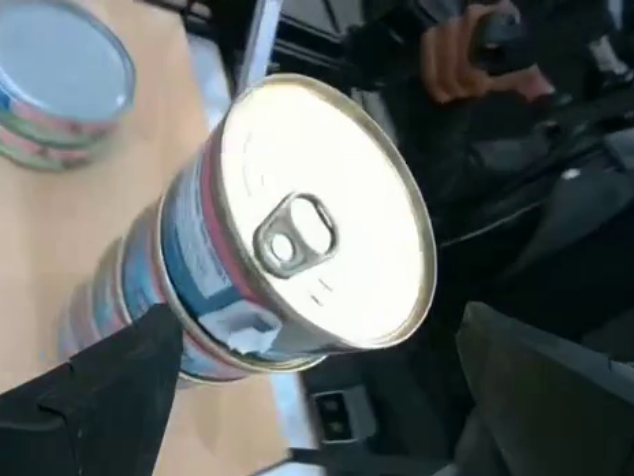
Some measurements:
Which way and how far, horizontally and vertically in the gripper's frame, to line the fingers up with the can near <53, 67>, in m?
0.135 metres to the left, 0.067 metres up.

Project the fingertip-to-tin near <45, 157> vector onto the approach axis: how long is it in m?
Around 0.176 metres.

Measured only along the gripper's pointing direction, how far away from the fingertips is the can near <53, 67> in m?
Around 0.166 metres.

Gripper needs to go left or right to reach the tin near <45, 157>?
Left.

